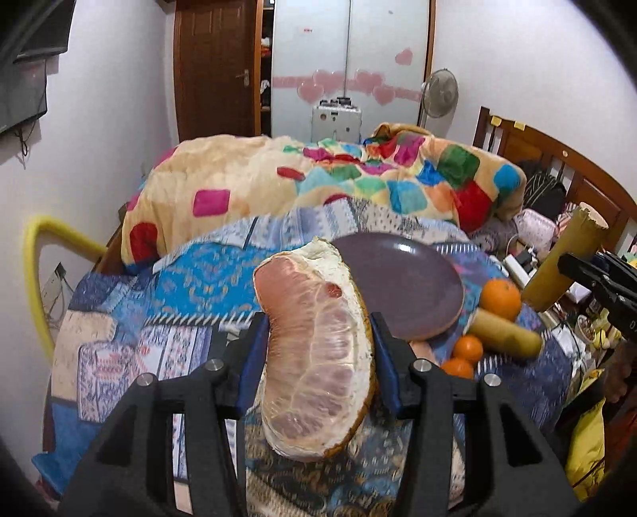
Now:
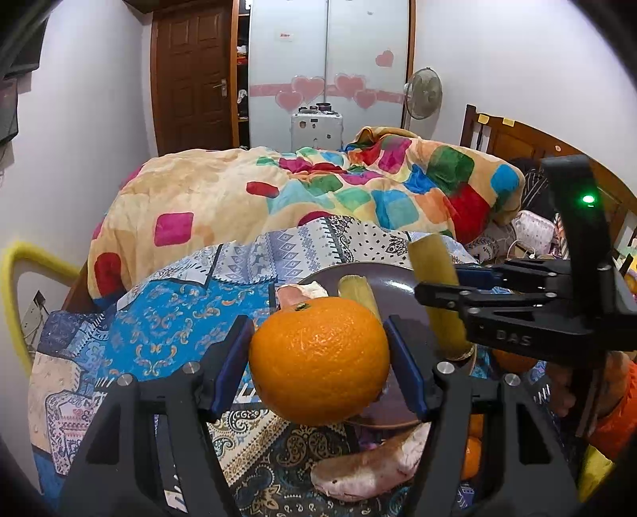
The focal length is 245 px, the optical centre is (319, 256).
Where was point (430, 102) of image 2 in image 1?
[446, 102]
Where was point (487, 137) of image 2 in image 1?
[499, 139]
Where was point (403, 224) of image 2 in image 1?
[413, 211]
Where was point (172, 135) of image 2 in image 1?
[193, 120]
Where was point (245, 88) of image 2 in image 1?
[268, 78]
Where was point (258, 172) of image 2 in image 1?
[285, 158]
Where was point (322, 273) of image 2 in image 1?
[347, 237]
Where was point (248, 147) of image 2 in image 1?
[270, 136]
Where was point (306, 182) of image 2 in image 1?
[328, 170]
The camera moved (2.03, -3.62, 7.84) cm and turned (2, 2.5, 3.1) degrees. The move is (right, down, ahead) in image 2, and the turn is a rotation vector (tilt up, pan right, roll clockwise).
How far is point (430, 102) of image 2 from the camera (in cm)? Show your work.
Same point in image 1: (446, 102)
Lens distortion: too large to triangulate
Depth ~ 139.0 cm
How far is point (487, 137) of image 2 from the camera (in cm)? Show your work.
Same point in image 1: (499, 139)
Lens distortion: too large to triangulate
Depth ~ 115.2 cm
